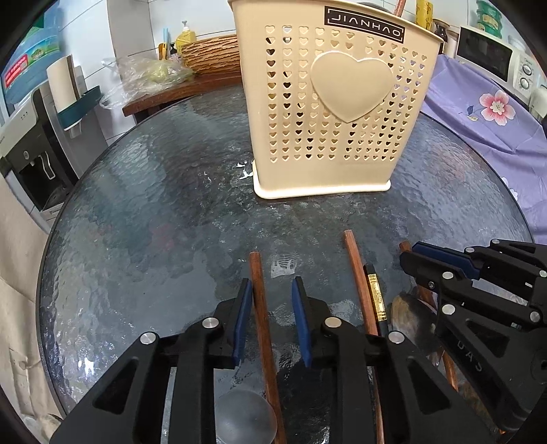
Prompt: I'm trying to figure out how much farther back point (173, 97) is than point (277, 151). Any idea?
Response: 37 cm

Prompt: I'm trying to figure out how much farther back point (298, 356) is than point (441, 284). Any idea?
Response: 2 cm

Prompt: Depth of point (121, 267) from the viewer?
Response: 14 cm

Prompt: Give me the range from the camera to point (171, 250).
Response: 15 cm

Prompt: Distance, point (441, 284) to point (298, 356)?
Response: 9 cm

